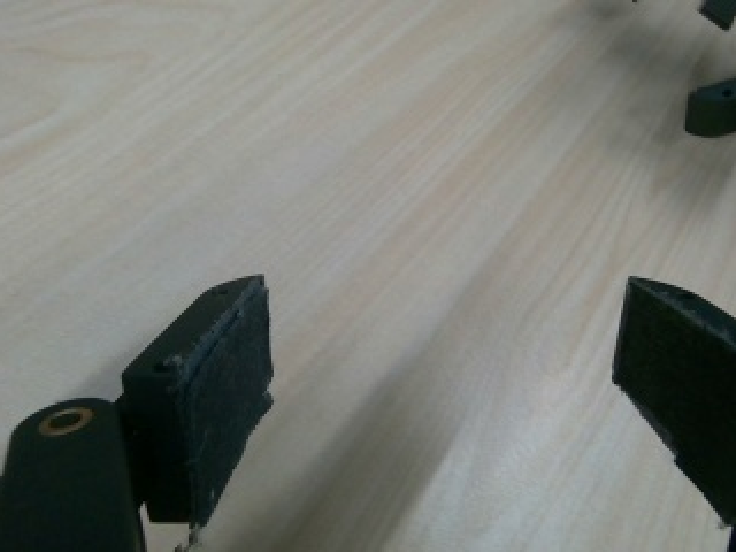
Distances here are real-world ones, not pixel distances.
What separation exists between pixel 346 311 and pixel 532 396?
6.0 centimetres

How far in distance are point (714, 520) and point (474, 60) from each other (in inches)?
7.38

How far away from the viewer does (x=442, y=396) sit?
136 millimetres

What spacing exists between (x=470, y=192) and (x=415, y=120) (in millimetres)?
35

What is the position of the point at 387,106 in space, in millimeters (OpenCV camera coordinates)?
(8, -62, 183)

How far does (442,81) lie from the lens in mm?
199

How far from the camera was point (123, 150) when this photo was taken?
0.15m

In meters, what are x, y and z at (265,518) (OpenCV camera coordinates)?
(-0.023, 0.054, 0.112)

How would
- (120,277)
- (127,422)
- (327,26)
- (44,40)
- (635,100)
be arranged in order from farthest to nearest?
(635,100) > (327,26) > (44,40) > (120,277) > (127,422)

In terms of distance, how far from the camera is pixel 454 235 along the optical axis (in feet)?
0.54

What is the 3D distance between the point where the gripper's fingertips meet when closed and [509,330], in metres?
0.05

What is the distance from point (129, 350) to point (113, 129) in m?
0.07

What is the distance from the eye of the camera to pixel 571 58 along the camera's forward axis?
23.1 cm

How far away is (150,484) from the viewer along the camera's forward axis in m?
0.07

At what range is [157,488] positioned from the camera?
0.227 ft

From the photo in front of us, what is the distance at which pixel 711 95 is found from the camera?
172 millimetres

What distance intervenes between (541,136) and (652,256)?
64 millimetres

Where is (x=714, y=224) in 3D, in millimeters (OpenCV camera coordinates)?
(147, -22, 201)

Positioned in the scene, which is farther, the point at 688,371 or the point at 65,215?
the point at 65,215

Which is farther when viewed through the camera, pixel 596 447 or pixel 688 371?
pixel 596 447

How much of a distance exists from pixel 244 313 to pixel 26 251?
3.03 inches

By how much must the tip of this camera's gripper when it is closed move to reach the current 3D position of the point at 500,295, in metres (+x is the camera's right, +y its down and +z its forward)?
(0.025, -0.001, 0.044)

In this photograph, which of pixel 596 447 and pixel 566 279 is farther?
pixel 566 279

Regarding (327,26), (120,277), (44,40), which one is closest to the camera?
(120,277)

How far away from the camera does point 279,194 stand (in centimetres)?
15.4

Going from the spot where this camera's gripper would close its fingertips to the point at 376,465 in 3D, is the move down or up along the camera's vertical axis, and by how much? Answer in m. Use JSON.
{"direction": "down", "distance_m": 0.039}

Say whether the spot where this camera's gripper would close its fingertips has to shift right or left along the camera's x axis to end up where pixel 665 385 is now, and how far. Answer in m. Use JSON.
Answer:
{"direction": "right", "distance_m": 0.033}
